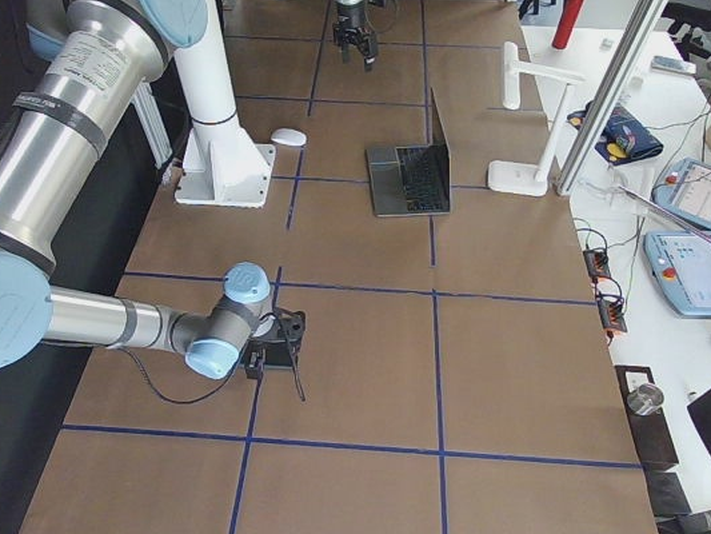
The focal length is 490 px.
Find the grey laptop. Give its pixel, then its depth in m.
(406, 180), 1.466 m
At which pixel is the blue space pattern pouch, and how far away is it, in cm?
(623, 136), 172.5 cm
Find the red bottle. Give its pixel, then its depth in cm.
(571, 8), 200.7 cm
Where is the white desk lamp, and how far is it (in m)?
(516, 178), 1.449 m
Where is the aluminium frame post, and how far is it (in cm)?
(650, 11), 101.7 cm
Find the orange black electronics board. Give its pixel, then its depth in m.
(611, 309), 1.289 m
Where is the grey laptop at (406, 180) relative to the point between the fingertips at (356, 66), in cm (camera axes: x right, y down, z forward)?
15.0, 29.5, 9.7
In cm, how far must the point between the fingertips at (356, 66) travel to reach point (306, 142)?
29.0
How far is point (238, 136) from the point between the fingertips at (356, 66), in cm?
38.5
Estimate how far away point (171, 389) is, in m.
1.09
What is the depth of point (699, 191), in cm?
184.7
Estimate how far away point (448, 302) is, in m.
1.22
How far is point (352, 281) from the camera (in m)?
1.26
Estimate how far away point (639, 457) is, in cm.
100.5
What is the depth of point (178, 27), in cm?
58.0
